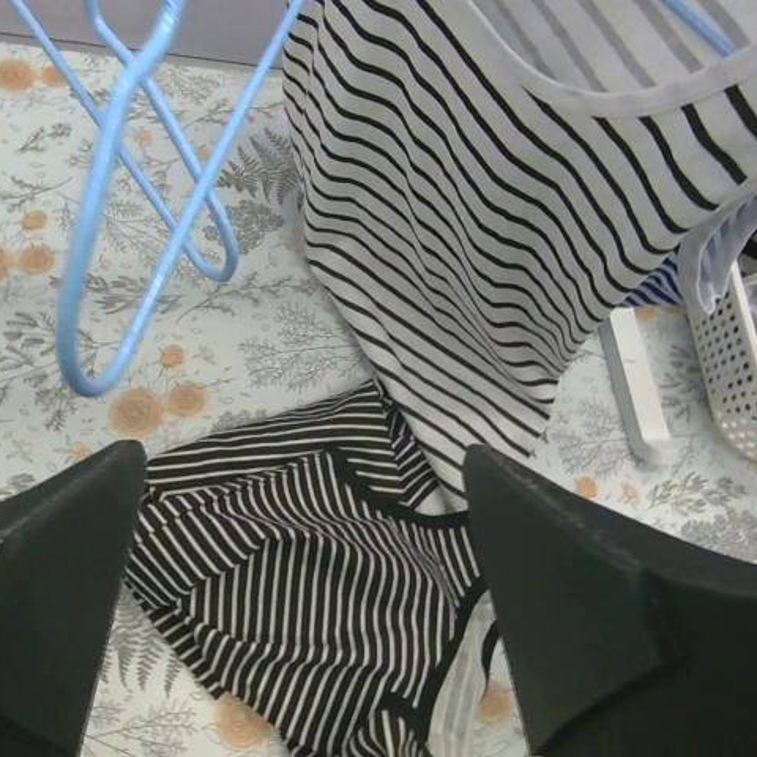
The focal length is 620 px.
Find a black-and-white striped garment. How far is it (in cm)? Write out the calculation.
Pixel: (311, 598)
Opposite edges: (141, 540), (456, 649)
Apparent size = √((456 − 141)² + (649 − 540)²) = 333 px
Real size ≈ 23.5 cm
Depth = focal length × real size / apparent size = 620 × 23.5 / 333 = 43.8 cm
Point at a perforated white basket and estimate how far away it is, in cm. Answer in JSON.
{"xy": [749, 413], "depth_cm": 52.9}
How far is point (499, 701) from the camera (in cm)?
46.7
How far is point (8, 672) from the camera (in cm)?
8.6
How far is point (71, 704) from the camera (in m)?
0.109
